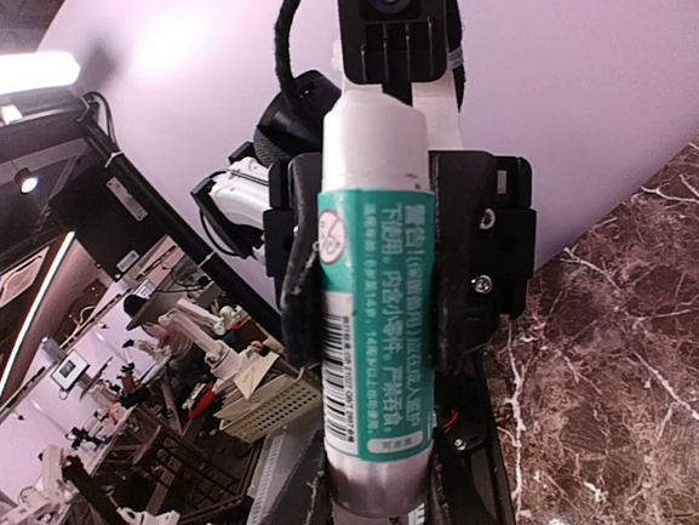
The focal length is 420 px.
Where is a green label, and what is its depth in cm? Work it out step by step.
Location: (376, 234)
Opposite edges: (324, 326), (429, 326)
Size in pixels = 429 − 324 = 105 px
Physical size ≈ 2.0 cm
Distance from the camera = focal length × physical size ÷ size in pixels = 420 × 2.0 ÷ 105 = 8.0 cm
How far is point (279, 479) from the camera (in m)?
0.65
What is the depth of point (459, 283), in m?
0.08
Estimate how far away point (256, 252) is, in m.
0.49
